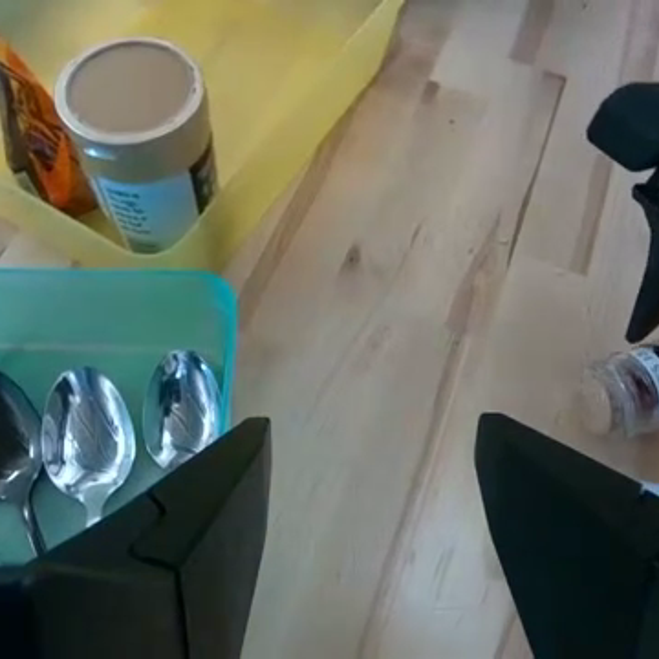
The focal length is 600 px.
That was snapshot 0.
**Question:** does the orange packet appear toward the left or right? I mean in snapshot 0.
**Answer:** left

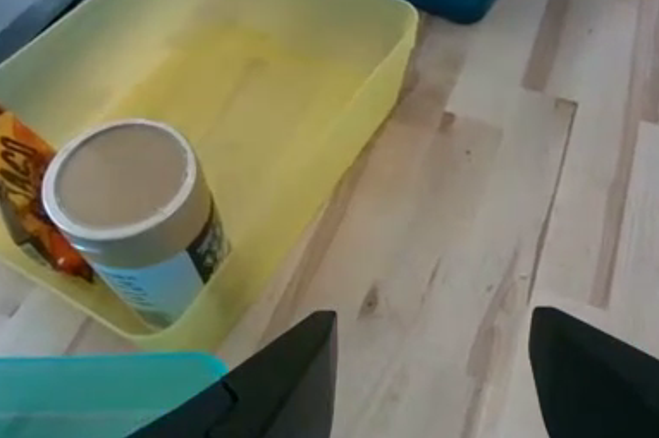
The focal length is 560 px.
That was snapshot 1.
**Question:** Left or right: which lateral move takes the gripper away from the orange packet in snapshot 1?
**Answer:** right

